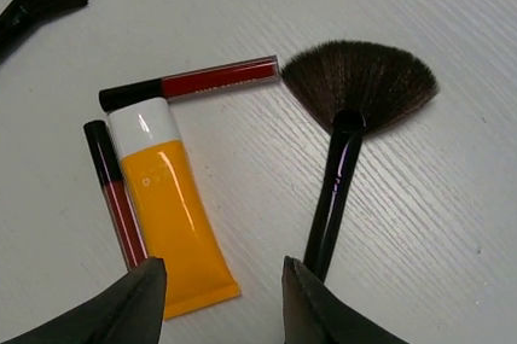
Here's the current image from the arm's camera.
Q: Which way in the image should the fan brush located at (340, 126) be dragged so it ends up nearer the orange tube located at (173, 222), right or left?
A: left
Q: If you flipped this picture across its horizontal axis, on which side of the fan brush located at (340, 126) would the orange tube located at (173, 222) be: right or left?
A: left
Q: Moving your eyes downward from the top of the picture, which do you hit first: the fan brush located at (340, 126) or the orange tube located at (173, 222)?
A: the fan brush
